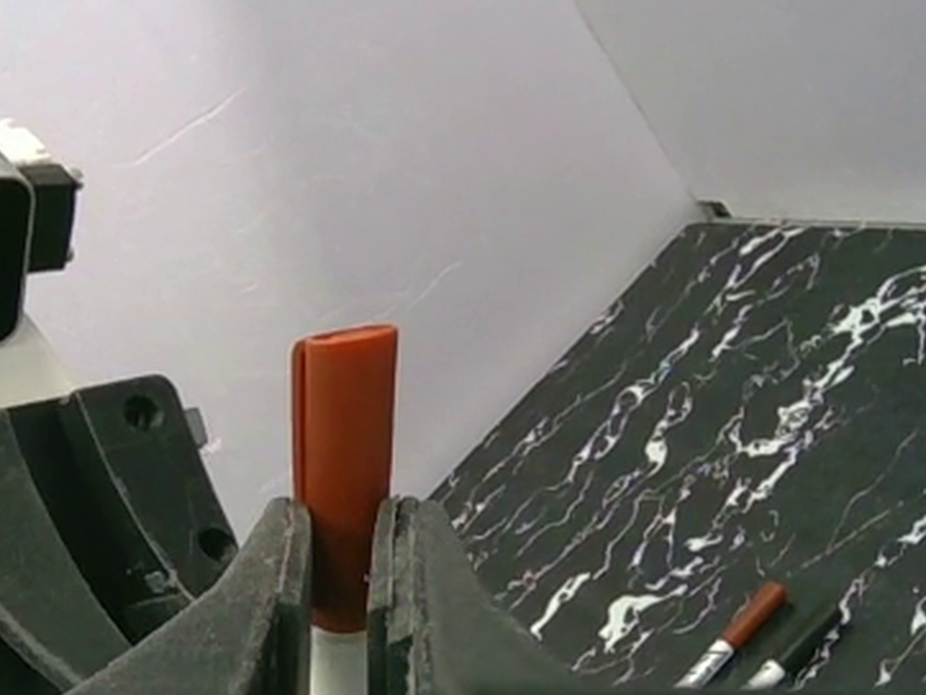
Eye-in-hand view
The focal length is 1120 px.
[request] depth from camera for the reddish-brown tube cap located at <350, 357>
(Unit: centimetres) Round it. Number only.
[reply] 14
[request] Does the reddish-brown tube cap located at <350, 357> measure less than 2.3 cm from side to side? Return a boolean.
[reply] true
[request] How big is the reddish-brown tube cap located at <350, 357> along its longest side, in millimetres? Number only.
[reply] 41
